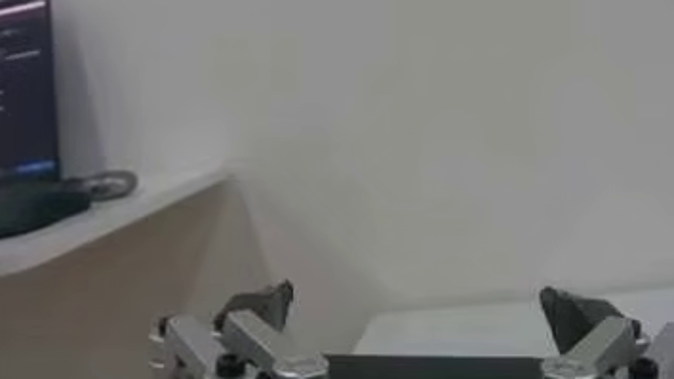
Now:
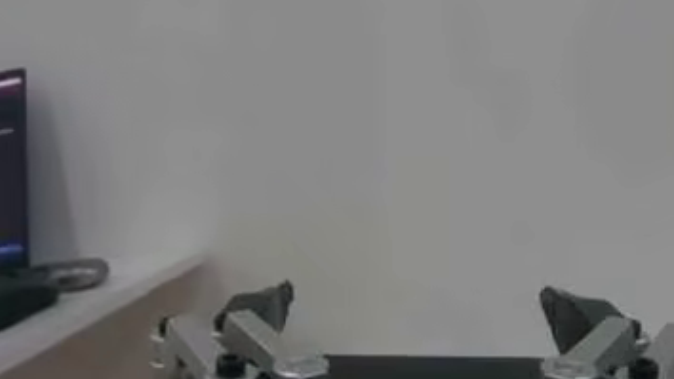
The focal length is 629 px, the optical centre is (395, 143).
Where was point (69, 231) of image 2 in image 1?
[98, 145]
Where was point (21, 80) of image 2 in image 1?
[46, 3]
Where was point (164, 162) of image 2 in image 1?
[187, 82]
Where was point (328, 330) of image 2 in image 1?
[348, 243]
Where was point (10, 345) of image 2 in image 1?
[49, 240]
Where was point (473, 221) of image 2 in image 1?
[488, 137]
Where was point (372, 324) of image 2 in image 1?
[390, 237]
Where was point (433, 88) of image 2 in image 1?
[450, 5]
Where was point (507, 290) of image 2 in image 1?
[521, 204]
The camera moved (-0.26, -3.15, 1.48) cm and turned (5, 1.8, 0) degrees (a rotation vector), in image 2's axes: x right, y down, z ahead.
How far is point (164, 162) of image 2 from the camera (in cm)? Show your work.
Match in image 1: (187, 82)
Lens distortion: small
With the camera's turn undone = (187, 82) rotated by (-5, -1.8, 0) degrees = (166, 137)
Disparity in y = 137 − 162 = -25 px
Pixels from centre = 137 − 143 = -6 px
Depth = (focal length × move down − pixels from centre × move ahead) ÷ disparity = (629 × (-3.15) − (-6) × 1.48) ÷ (-25) = (-1981.35 − (-8.88)) ÷ (-25) = -1972.47 ÷ (-25) = 78.9 cm
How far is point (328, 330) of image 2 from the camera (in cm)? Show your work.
Match in image 1: (348, 243)
Lens distortion: small
With the camera's turn undone = (348, 243) rotated by (-5, -1.8, 0) degrees = (327, 301)
Disparity in y = 301 − 330 = -29 px
Pixels from centre = 301 − 143 = 158 px
Depth = (focal length × move down − pixels from centre × move ahead) ÷ disparity = (629 × (-3.15) − 158 × 1.48) ÷ (-29) = (-1981.35 − 233.84) ÷ (-29) = -2215.19 ÷ (-29) = 76.4 cm
